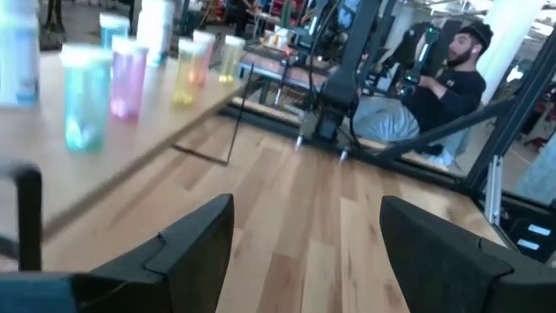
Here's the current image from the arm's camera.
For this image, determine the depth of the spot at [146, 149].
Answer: 9.3 inches
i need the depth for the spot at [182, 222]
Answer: 3.2 inches
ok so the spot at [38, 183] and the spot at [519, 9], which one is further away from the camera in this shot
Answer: the spot at [519, 9]
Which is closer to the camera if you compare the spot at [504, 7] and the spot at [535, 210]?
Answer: the spot at [535, 210]
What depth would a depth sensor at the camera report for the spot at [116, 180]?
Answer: 7.8 inches
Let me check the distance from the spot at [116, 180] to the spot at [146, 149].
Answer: 1.6 inches
